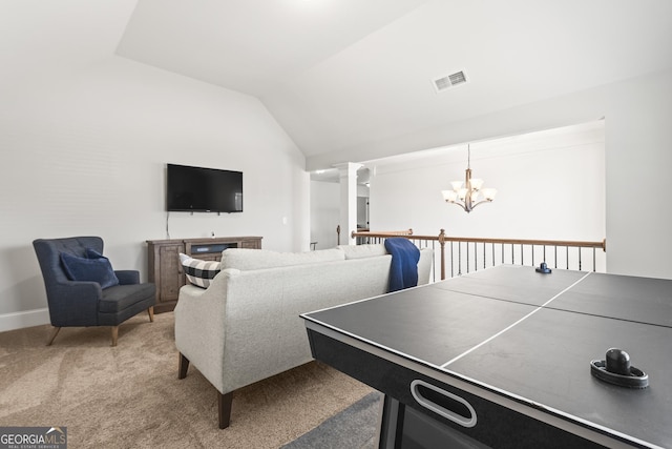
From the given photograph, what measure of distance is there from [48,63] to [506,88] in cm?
512

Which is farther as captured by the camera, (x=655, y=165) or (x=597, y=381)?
(x=655, y=165)

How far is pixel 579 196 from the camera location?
5016mm

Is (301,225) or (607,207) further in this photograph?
(301,225)

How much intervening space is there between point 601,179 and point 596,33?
288 centimetres

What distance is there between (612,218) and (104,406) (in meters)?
4.48

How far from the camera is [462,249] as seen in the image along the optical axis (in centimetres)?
645

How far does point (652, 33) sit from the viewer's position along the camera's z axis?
2619 millimetres

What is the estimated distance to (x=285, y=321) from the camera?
194 cm

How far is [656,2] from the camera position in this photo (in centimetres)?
243

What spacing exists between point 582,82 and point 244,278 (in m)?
3.77

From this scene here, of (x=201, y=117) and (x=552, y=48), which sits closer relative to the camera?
(x=552, y=48)

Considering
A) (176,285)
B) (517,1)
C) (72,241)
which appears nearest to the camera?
(517,1)

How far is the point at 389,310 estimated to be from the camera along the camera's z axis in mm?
1219

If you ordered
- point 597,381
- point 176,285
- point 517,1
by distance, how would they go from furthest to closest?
point 176,285, point 517,1, point 597,381

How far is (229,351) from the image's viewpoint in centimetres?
170

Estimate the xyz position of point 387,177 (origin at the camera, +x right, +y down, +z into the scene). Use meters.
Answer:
(1.27, -1.16, 7.65)

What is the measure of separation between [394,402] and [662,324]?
37.5 inches

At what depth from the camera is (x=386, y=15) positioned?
3.23 m

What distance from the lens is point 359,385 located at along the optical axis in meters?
2.21

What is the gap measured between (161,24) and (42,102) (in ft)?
5.40

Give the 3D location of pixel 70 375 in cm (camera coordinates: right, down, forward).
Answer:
(-199, 114, 235)

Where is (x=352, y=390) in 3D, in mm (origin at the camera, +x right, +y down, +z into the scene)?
(112, 1137, 2139)
